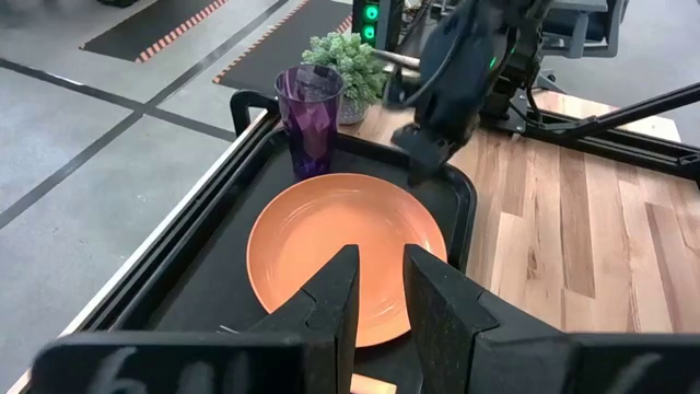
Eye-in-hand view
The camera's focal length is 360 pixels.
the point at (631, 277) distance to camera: 48.3 centimetres
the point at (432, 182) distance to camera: 57.8 centimetres
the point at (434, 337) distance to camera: 7.7 centimetres
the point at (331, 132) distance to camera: 49.6 centimetres
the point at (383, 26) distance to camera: 193.9 centimetres
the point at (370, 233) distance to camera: 50.1 centimetres
